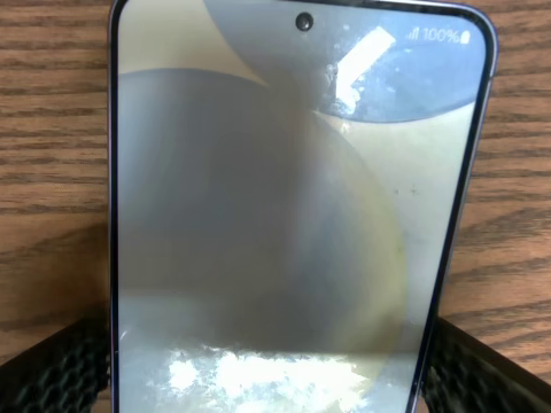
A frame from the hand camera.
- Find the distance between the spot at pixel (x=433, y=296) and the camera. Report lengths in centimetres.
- 8.7 cm
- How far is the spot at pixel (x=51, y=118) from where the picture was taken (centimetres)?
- 8.1 cm
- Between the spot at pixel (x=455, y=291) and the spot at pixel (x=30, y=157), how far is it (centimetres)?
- 10.8 cm
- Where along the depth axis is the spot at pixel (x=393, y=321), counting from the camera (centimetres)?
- 8.8 cm
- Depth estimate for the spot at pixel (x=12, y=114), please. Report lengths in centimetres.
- 8.0 cm
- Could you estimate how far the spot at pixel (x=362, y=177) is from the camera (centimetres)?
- 7.8 cm
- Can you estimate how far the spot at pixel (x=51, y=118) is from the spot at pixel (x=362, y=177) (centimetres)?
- 7.0 cm
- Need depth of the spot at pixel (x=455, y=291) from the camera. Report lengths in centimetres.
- 9.7 cm
